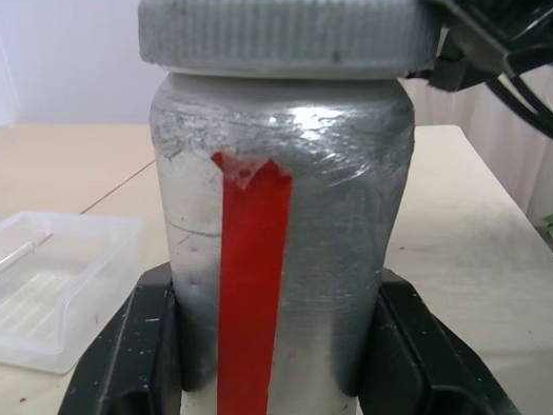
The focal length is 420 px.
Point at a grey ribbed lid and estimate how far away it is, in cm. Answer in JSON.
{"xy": [230, 35], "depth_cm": 5.5}
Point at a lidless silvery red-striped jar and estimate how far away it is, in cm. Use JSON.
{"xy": [283, 172], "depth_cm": 5.8}
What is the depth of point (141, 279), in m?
0.082
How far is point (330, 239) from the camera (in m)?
0.061
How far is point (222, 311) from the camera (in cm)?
6.8
